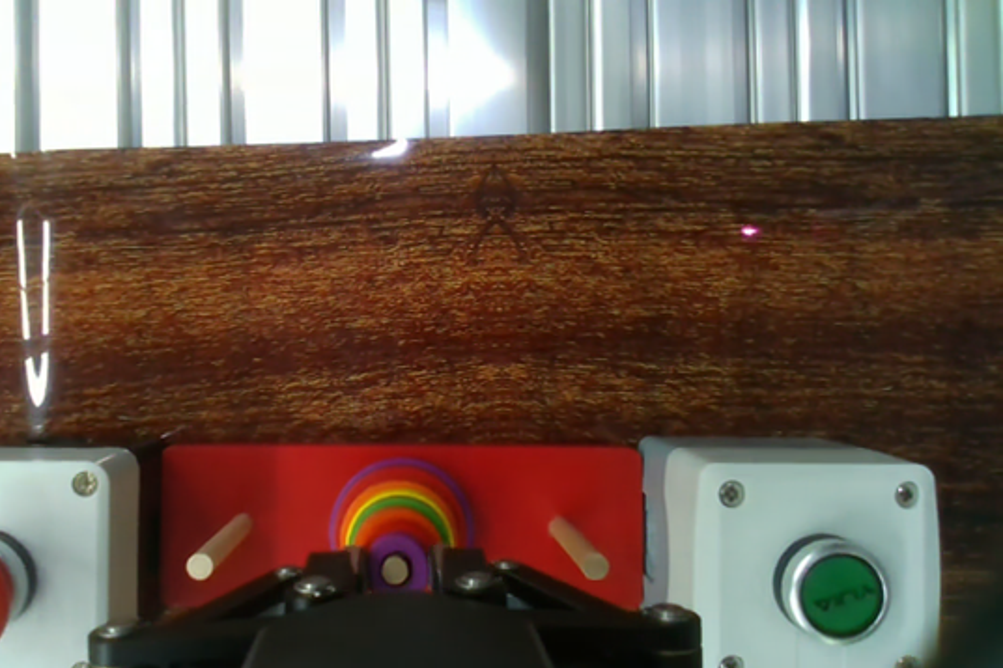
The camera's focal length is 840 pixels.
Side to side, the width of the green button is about 23mm.
